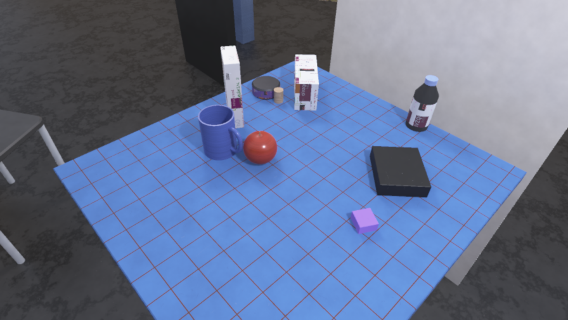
So how far is the cylinder seen at [278, 95] from the mug seen at [220, 134]? [m] Number only.
0.280
Checking: how far is the point at [310, 84] from my camera right now? [m] Number only.
0.976
Depth comparison between the mug seen at [220, 134] and the cylinder seen at [278, 95]: which is farther?
cylinder
